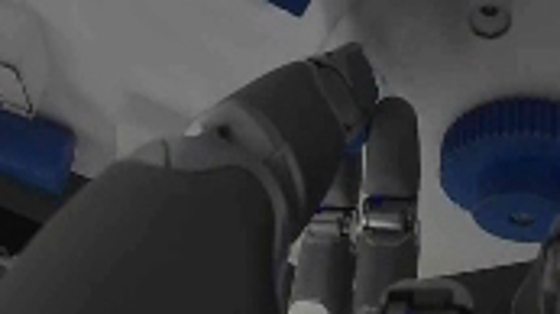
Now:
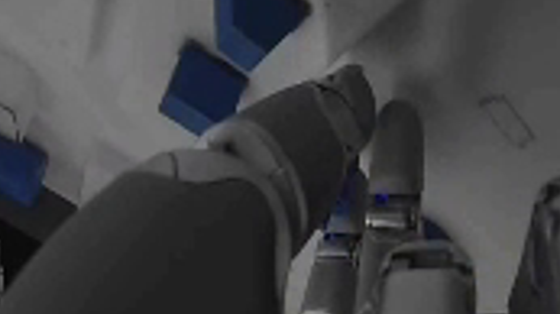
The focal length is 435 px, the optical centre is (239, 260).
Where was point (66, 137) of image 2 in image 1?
[91, 98]
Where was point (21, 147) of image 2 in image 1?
[38, 124]
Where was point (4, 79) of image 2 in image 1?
[2, 30]
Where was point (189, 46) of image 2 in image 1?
out of view
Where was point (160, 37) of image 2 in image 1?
out of view
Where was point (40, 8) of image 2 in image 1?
out of view
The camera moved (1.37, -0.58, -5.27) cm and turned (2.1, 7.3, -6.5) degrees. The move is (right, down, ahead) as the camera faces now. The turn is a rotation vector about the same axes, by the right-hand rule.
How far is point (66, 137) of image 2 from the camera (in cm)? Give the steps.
In image 1: (91, 98)
Lens distortion: too large to triangulate
Estimated depth ≈ 24.6 cm
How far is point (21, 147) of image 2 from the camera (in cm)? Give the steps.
In image 1: (38, 124)
Lens distortion: too large to triangulate
Estimated depth ≈ 27.2 cm
